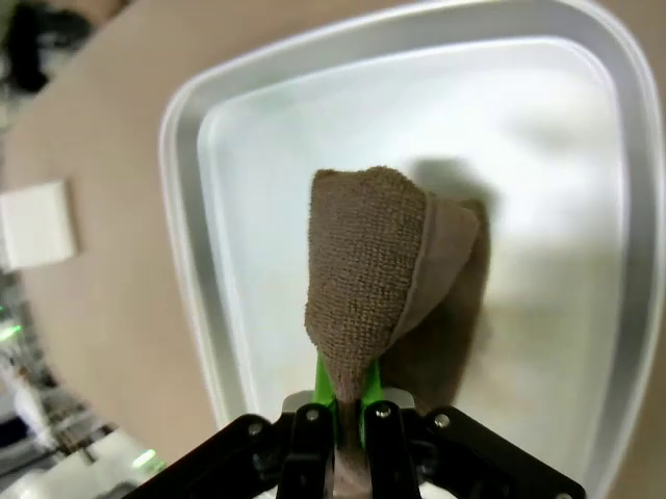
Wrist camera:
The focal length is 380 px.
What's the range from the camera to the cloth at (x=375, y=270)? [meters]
About 0.118 meters.
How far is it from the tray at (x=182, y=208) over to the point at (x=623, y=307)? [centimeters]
My estimate is 28.5 centimeters.
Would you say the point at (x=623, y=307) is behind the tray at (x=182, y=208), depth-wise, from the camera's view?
Nope.
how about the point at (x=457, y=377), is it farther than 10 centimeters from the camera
Yep.
